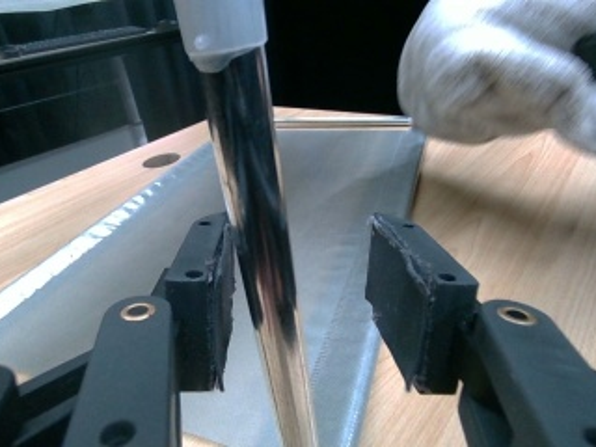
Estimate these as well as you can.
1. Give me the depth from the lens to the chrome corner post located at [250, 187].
7.6 cm
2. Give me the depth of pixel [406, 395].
19.5 cm
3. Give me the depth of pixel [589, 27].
22.4 cm
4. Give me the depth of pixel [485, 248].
29.1 cm
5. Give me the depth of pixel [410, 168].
41.9 cm
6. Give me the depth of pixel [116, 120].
174.7 cm
